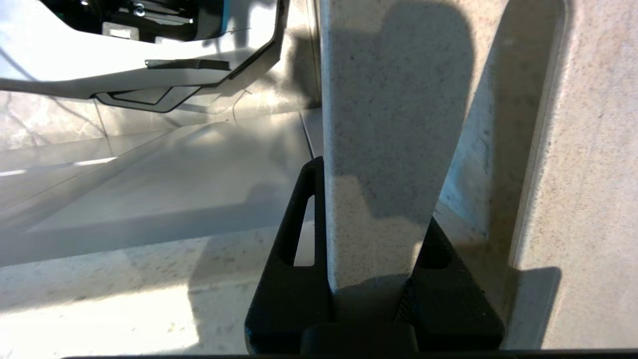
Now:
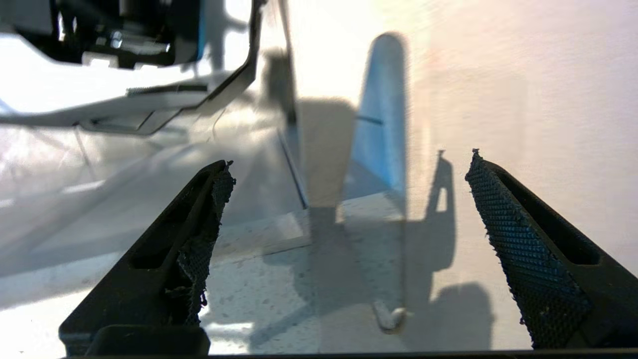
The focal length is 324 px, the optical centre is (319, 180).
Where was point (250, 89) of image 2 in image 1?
[273, 70]
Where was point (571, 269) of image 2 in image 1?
on the gripper
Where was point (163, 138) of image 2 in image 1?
[181, 116]
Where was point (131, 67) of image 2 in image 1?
[152, 40]
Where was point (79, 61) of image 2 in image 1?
[100, 31]
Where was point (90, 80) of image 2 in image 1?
[110, 51]
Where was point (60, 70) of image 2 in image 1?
[80, 38]
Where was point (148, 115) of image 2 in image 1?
[166, 91]
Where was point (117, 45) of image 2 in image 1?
[139, 16]
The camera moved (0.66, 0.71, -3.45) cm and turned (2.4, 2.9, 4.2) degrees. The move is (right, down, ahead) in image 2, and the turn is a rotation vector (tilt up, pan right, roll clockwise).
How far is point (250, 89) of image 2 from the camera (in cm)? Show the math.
Match in image 1: (273, 70)
Lens distortion: small
With the camera's turn undone = (273, 70) rotated by (-2.4, -2.9, -4.2) degrees = (249, 88)
Shift in x = 249 − 250 = -1 px, too small to triangulate
Depth by eye ≈ 91.8 cm
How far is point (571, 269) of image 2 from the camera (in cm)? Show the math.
Match in image 1: it moves with the camera, so can't triangulate
Depth by eye ≈ 6.9 cm
